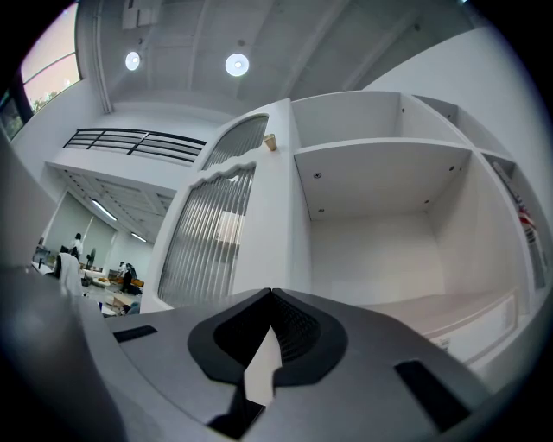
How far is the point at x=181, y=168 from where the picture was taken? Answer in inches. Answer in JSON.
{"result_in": 64.3}
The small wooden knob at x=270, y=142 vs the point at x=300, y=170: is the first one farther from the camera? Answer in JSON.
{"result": false}
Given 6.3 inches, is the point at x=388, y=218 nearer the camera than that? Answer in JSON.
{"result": false}
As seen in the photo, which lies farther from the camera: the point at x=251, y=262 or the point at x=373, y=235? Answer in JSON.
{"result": "point at x=373, y=235"}
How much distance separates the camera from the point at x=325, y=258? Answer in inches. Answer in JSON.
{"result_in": 13.2}
